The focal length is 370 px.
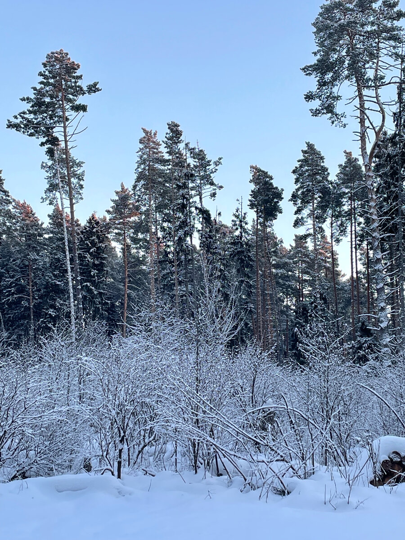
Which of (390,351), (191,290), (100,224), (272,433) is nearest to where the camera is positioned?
(272,433)

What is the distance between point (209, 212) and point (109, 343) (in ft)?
48.7

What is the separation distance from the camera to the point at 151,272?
25.2 metres

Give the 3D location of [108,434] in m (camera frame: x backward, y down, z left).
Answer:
(-5.82, 2.61, 1.49)

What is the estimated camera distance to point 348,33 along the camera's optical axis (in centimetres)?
1376

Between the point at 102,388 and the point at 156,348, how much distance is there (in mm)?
3125

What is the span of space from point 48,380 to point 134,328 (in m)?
4.95

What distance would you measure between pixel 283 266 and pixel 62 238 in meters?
21.6

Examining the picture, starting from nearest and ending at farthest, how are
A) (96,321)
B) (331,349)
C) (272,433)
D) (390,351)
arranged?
(272,433) < (331,349) < (390,351) < (96,321)

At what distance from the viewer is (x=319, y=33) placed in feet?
45.7

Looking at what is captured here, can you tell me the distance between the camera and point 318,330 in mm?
8273

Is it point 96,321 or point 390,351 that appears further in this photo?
point 96,321

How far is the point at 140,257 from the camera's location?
3969 cm

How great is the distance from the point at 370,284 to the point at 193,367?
26.4m

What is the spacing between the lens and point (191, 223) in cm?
2491

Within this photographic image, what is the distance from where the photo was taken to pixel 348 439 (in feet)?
22.4

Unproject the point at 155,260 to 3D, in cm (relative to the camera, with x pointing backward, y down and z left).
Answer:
(-3266, -86, 418)

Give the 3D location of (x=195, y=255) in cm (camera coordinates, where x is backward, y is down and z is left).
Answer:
(-3466, -134, 62)

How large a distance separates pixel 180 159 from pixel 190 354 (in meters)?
22.4

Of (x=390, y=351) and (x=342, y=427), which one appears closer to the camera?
(x=342, y=427)

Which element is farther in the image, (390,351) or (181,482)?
(390,351)

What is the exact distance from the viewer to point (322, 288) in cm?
2588

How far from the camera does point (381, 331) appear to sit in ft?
41.4
